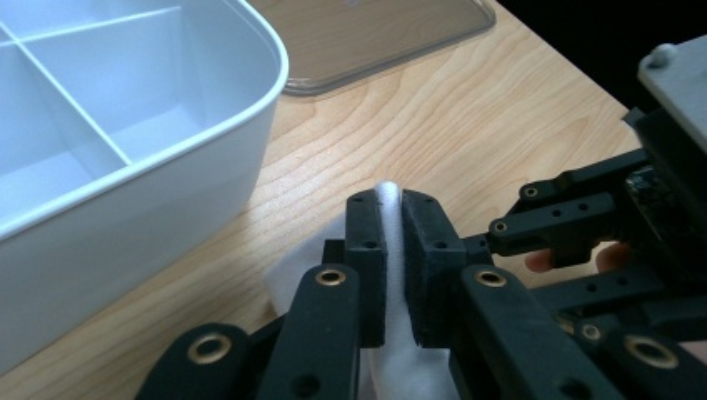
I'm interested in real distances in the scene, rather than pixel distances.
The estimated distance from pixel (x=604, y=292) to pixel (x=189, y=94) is 7.8in.
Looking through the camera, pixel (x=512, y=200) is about 9.7in away.
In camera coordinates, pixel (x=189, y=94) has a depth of 7.1in.
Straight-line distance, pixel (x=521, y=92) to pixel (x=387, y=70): 5.5in.
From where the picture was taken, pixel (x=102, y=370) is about 5.0in away.
